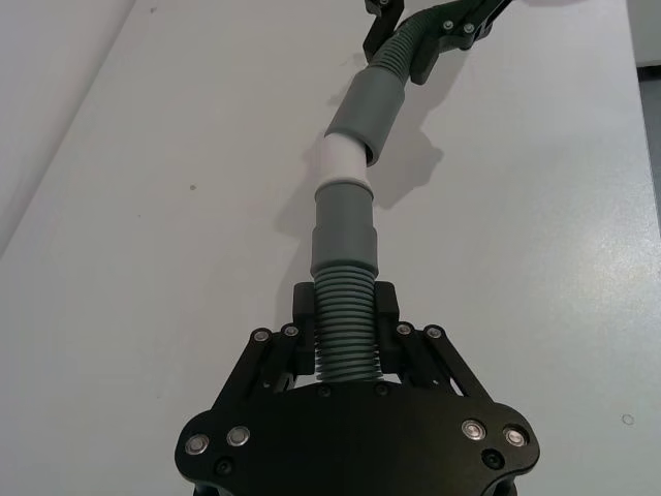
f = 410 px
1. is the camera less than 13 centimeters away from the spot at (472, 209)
No
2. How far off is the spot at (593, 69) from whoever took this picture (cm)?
Around 29.1 centimeters
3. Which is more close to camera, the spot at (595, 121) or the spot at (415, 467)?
The spot at (415, 467)
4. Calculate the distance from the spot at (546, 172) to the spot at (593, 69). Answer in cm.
Around 10.6 centimeters
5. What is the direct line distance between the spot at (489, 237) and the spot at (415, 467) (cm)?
Around 17.1 centimeters
